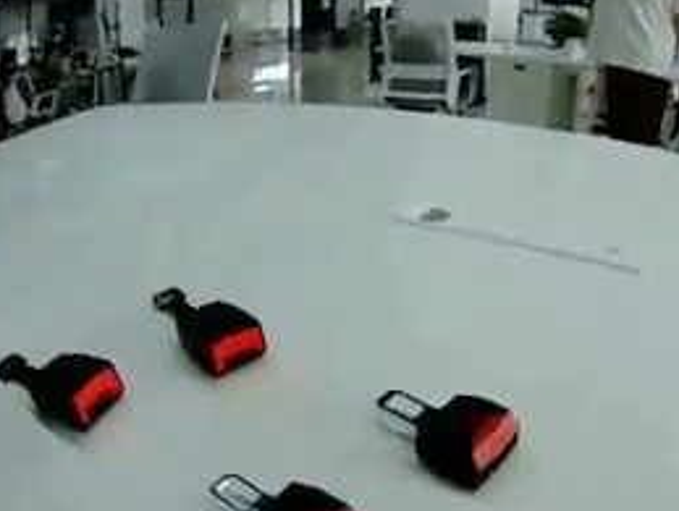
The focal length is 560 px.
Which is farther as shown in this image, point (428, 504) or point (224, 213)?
point (224, 213)

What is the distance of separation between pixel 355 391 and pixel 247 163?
67.0cm

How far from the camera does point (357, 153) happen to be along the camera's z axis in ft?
3.161

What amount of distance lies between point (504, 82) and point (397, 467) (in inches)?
122.02

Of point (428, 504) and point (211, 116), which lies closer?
point (428, 504)

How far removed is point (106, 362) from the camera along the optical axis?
0.374 m

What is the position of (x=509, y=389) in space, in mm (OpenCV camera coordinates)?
(114, 90, 355)

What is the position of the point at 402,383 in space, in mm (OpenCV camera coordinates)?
(42, 88, 372)

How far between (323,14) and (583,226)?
20.857 feet

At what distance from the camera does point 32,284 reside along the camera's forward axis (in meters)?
0.601

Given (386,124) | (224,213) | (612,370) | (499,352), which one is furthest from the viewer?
(386,124)

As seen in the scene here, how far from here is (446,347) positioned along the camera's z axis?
40.8cm

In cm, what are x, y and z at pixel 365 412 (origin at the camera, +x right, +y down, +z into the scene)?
(1.6, 10.2, 35.0)

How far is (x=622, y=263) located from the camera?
51.4cm

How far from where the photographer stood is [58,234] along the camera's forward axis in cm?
74.7

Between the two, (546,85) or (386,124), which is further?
(546,85)

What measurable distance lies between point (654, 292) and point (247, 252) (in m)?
0.422

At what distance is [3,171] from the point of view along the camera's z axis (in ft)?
4.258

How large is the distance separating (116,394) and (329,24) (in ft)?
21.439

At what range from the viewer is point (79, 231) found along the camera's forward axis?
0.748 metres

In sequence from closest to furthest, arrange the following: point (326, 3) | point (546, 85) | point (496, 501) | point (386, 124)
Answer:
point (496, 501) < point (386, 124) < point (546, 85) < point (326, 3)

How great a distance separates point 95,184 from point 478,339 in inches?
33.03

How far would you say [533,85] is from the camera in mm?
3161
